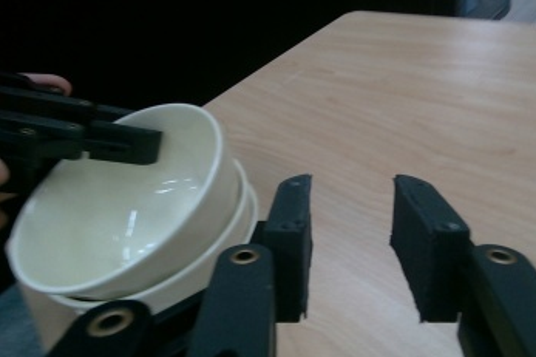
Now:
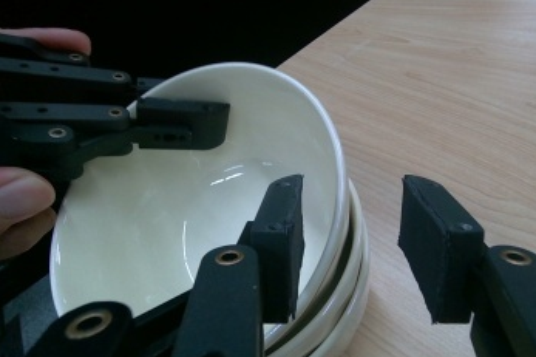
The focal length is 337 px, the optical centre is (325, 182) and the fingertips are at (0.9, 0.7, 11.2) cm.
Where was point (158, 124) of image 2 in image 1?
[106, 138]
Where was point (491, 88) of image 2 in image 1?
[389, 110]
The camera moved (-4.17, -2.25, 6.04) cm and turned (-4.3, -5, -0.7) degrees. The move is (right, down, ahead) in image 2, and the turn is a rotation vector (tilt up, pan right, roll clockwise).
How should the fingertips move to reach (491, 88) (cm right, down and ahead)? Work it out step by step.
In image 1: (389, 110)
Lens distortion: small
With the camera's turn undone = (389, 110) rotated by (4.3, 5, 0.7) degrees = (423, 82)
Disparity in x = 423 - 491 = -68 px
Pixels from centre = 423 - 325 = 98 px
Depth = (focal length * move right - pixels from centre * move ahead) / disparity = (337 * (-4.17) - 98 * 6.04) / (-68) = (-1405.29 - 591.92) / (-68) = -1997.21 / (-68) = 29.4 cm
Right of the camera: about 14.7 cm
Down from the camera: about -8.2 cm
Offset = (right, down, depth) - fingertips = (14.7, -8.2, 29.4) - (0.9, 0.7, 11.2) = (13.8, -8.9, 18.2) cm
Between the fingers? no
